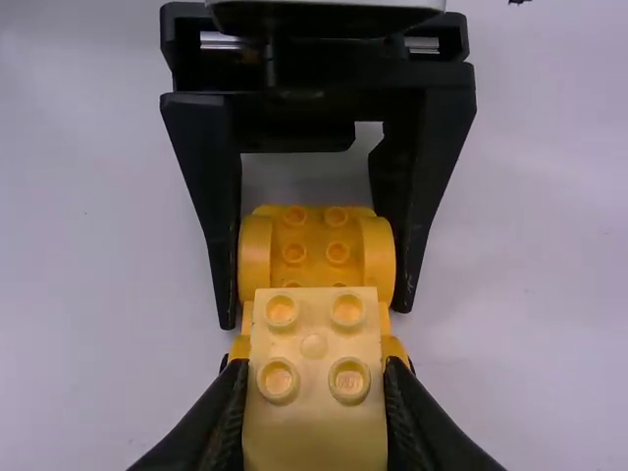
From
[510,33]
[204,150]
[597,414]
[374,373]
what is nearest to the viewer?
[374,373]

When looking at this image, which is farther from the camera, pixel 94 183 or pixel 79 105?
pixel 79 105

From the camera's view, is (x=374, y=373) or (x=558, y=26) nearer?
(x=374, y=373)

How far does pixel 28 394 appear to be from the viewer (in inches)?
5.30

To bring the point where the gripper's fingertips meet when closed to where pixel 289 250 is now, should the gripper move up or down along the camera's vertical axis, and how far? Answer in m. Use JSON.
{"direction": "up", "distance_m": 0.031}

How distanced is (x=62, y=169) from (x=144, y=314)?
0.298ft

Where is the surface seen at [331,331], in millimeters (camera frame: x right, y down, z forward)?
(4, 22, 95)

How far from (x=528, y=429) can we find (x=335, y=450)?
9.2 centimetres

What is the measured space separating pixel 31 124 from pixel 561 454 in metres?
0.28

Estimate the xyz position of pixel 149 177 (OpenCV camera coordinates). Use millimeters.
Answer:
(-80, -30, 185)

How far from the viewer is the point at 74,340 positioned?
0.14m

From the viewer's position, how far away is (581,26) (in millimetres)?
270

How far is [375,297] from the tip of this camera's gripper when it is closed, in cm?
2.5

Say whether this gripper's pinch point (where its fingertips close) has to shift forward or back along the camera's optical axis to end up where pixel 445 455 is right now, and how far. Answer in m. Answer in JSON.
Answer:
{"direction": "back", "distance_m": 0.041}

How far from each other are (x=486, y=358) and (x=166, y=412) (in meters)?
0.12

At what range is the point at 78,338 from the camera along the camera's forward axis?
0.14 m

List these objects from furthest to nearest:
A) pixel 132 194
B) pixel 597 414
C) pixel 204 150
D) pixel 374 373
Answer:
pixel 132 194 > pixel 597 414 > pixel 204 150 > pixel 374 373

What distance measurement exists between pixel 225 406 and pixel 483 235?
0.15 meters

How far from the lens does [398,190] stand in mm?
142

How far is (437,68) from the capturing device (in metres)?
0.12

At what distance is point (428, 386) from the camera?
142 mm

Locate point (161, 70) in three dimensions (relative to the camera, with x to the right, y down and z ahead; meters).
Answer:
(-0.090, -0.100, 0.224)

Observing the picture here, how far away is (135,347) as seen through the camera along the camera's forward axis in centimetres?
14.4

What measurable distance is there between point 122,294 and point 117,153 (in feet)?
0.26

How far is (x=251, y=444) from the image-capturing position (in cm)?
8.4

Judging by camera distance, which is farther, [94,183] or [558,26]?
[558,26]

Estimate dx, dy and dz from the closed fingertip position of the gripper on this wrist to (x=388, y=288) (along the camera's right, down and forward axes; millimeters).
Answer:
(24, -18, 37)
